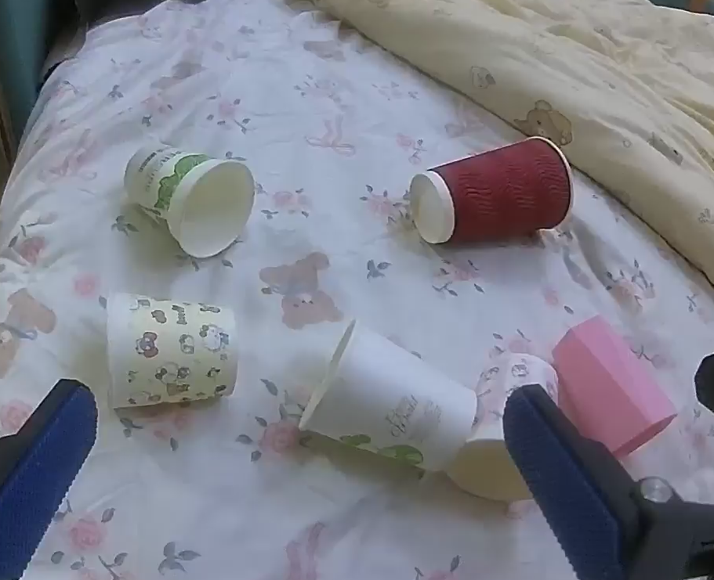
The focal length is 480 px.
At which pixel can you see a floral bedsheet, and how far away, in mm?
(216, 545), 224 mm

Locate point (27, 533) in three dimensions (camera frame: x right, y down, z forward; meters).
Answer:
(-0.061, 0.049, 0.068)

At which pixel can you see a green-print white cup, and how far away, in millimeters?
(189,204), 303 millimeters

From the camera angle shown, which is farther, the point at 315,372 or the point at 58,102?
the point at 58,102

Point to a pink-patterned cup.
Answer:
[500,452]

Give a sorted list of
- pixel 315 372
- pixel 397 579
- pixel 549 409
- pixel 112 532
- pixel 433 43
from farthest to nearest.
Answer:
pixel 433 43
pixel 315 372
pixel 397 579
pixel 112 532
pixel 549 409

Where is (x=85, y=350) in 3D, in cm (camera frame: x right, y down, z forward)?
(-16.6, 4.1, 26.4)

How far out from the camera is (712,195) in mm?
435

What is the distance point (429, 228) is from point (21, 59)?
41.8cm

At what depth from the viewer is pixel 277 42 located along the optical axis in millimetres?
546

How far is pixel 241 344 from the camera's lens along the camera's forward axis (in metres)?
0.305

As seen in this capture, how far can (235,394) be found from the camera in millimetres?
284

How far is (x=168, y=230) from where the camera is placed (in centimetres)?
31.9

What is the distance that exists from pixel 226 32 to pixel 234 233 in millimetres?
346

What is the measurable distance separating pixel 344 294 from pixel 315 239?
0.054 m

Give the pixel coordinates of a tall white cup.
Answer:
(393, 412)

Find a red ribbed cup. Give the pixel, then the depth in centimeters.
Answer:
(500, 193), 37.7 centimeters

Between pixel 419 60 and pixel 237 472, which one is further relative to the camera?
pixel 419 60

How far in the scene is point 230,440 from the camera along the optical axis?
0.265 metres

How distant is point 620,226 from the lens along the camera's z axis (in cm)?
44.8

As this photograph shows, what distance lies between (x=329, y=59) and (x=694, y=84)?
0.620 metres

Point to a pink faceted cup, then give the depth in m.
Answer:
[612, 385], 0.291 m

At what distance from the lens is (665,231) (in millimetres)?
450
